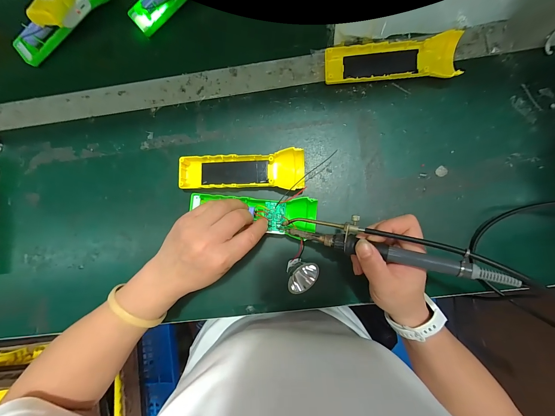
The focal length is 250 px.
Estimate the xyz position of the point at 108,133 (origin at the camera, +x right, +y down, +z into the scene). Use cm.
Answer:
(-24.2, -10.7, 35.0)

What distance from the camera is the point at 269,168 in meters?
0.32

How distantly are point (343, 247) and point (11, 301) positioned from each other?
470mm

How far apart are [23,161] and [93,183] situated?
0.12 meters

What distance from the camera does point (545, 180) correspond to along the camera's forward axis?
0.31 m

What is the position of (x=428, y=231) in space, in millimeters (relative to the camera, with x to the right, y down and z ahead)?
(191, 30, 311)

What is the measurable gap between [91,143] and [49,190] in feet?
0.30

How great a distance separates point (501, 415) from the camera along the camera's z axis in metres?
0.26

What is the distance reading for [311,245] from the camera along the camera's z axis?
0.32 m

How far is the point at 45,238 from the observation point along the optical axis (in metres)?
0.35

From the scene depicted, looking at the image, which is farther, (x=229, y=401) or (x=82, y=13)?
(x=82, y=13)

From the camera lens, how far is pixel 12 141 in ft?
1.18

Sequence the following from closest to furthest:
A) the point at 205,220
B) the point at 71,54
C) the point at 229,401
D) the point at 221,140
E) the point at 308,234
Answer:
the point at 229,401
the point at 205,220
the point at 308,234
the point at 221,140
the point at 71,54

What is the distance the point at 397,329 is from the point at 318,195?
0.18 meters

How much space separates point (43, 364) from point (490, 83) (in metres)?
0.60

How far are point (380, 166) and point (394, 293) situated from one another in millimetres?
162

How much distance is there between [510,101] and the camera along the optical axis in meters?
0.32

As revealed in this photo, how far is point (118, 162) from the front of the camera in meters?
0.35

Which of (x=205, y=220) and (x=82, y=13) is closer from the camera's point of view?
(x=205, y=220)

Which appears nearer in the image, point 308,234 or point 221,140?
point 308,234

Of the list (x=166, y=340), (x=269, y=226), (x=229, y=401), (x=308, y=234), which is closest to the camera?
(x=229, y=401)

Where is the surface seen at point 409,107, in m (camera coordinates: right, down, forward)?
(0.176, -0.133, 0.326)

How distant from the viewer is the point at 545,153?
1.013ft
